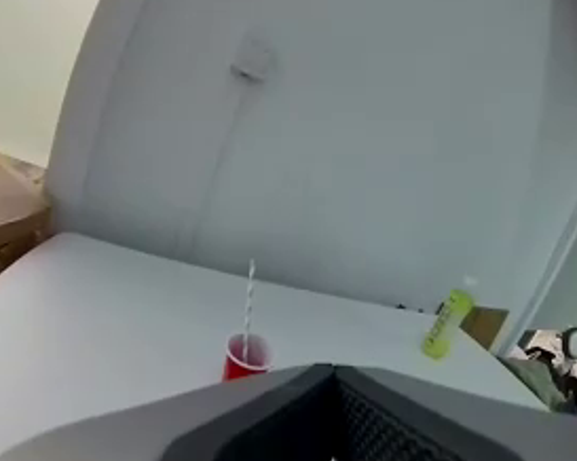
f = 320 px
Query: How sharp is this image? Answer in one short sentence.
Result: The image is somewhat soft and blurry, with little fine detail.
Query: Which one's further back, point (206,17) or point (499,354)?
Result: point (499,354)
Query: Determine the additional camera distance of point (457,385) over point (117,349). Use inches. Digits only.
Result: 7.2
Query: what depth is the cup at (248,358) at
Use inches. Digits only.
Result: 17.4
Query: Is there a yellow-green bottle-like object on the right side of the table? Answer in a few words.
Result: Yes, near the table's edge.
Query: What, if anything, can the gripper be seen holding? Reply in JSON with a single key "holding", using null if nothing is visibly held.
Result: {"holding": null}
